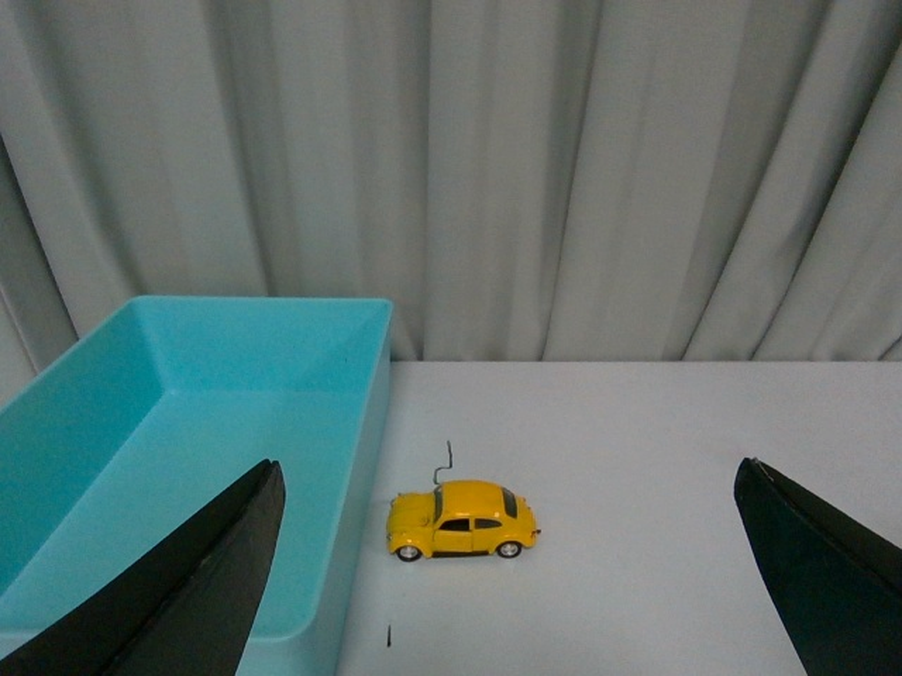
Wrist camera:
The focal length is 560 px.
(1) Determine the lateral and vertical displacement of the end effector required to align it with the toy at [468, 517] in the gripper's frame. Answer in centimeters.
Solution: right 0.4 / down 21.8
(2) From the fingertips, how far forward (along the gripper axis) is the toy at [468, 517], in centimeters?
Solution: 19.1
